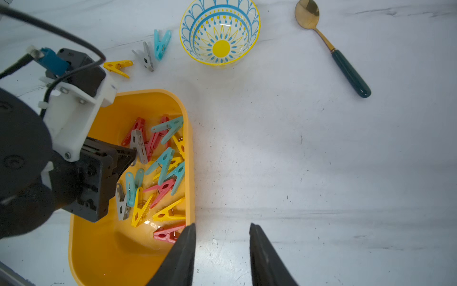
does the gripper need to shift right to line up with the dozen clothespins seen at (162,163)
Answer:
Nope
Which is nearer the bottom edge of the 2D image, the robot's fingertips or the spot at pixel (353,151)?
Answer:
The robot's fingertips
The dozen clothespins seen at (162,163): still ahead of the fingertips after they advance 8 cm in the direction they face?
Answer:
Yep
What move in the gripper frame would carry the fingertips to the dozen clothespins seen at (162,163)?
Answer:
Left: 9.8 cm, down: 5.0 cm, forward: 14.7 cm
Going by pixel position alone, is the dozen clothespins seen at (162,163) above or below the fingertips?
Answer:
Above
